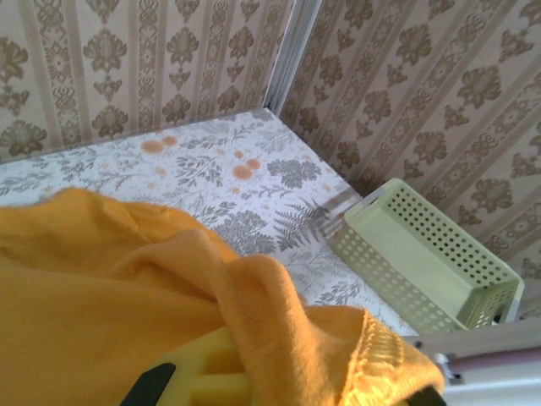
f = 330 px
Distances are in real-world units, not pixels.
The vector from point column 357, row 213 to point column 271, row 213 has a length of 16 cm.
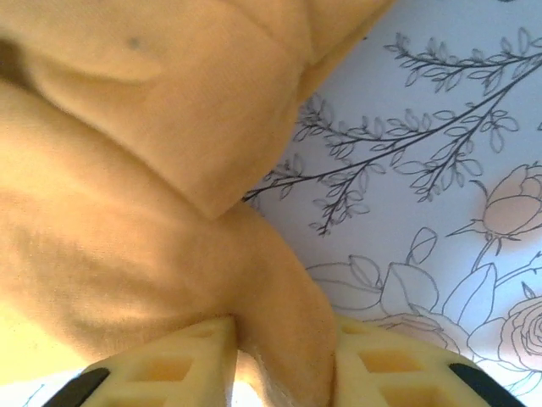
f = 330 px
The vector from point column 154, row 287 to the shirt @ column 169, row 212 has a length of 2 cm.
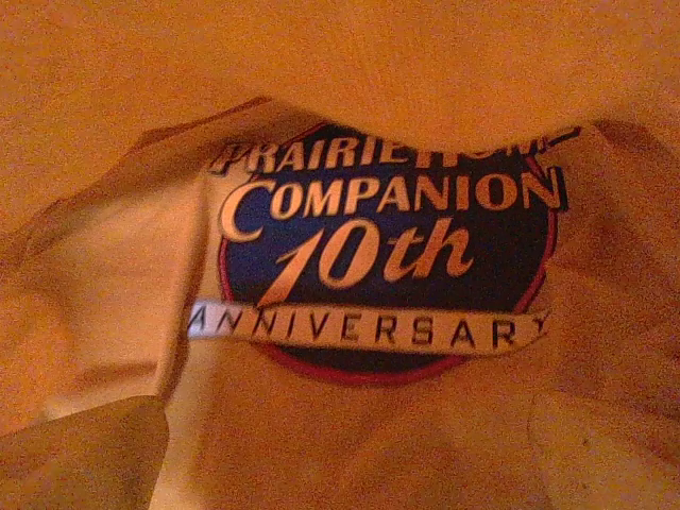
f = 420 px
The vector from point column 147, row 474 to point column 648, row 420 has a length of 10 cm.
